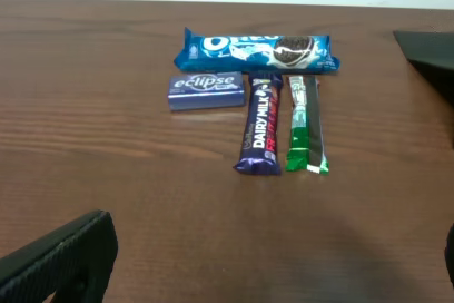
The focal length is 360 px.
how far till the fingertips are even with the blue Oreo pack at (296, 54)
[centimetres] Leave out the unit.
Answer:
32.1
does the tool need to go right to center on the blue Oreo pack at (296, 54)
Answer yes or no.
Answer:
Yes.
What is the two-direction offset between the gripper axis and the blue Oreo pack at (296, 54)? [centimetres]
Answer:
2.0 right, 5.8 down
